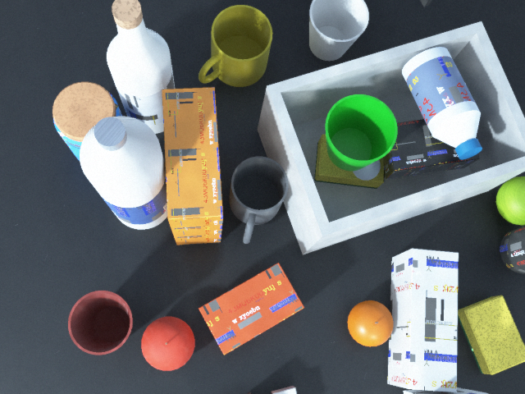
[request] Which is nearer to us in this shot, the spot at (x=432, y=332) or the cup at (x=335, y=26)?
[reply] The spot at (x=432, y=332)
[request] Would the mug at (x=257, y=192) be farther from the viewpoint than the bottle at (x=139, y=65)? True or false?
[reply] True
[request] What is the depth value of the box at (x=192, y=165)? Give it in cm.
[reply] Around 73.9 cm
[request] What's the camera's distance to the spot at (x=88, y=375)? Give it in cm.
[reply] Around 87.2 cm
